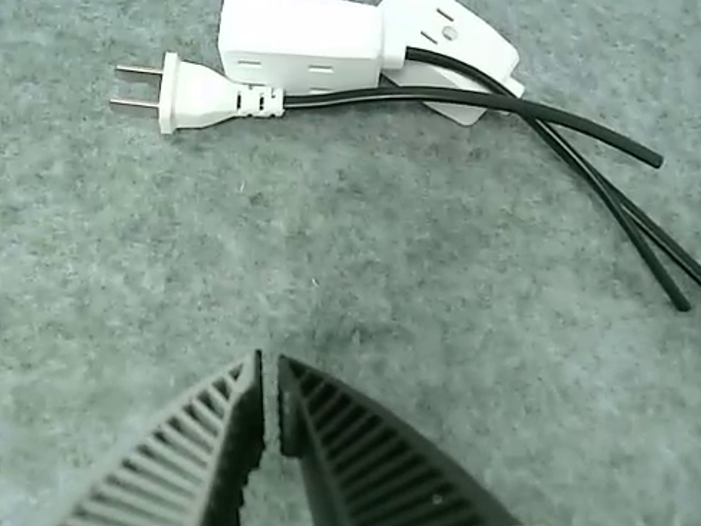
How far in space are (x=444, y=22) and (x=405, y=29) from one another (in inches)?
0.48

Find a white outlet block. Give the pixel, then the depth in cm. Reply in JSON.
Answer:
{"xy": [299, 42], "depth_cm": 16.3}

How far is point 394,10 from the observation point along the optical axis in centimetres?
17.9

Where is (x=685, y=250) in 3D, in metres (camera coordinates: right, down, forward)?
(0.098, -0.004, 0.195)

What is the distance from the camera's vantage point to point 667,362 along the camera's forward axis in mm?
187

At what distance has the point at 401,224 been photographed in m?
0.176

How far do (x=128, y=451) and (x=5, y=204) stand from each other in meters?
0.086

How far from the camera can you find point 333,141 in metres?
0.175

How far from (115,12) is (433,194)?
94mm

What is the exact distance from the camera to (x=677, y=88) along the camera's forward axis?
0.203 metres

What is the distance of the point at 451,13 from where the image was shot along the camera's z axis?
185 mm

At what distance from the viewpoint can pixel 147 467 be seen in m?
0.092

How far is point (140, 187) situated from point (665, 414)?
15.3 cm

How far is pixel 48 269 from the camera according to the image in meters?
0.152

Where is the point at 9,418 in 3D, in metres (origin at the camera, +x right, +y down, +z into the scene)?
(-0.077, 0.035, 0.145)
